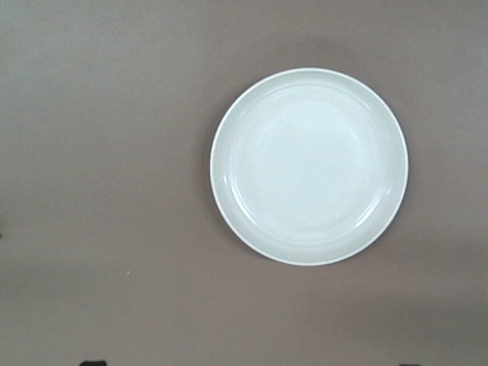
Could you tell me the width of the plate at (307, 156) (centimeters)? 19.9
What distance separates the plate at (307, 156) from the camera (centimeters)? 51.0
